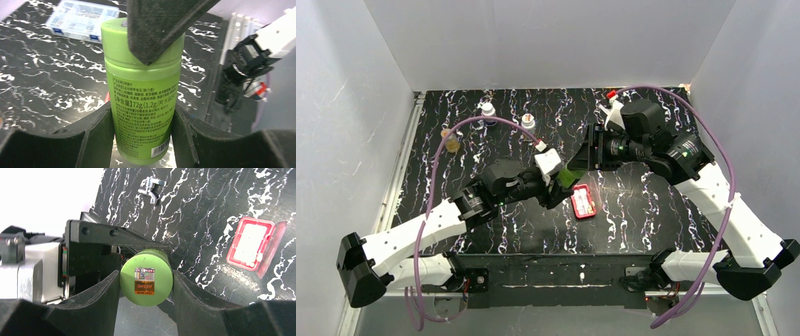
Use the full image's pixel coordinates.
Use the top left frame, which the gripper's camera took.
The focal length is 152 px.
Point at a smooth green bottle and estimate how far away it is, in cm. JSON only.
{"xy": [142, 91], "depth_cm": 8.7}
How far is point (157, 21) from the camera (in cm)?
6.0
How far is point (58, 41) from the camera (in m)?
0.487
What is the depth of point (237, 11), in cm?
57.3
